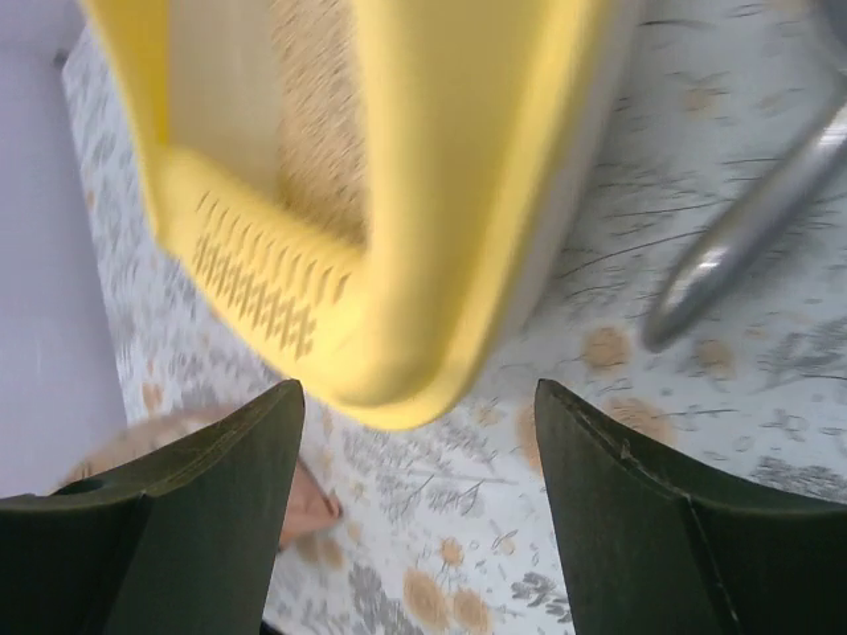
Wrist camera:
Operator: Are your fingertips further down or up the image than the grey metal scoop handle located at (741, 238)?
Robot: down
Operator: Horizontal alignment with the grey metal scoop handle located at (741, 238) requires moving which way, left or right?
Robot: right
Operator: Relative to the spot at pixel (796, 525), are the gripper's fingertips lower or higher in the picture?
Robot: higher
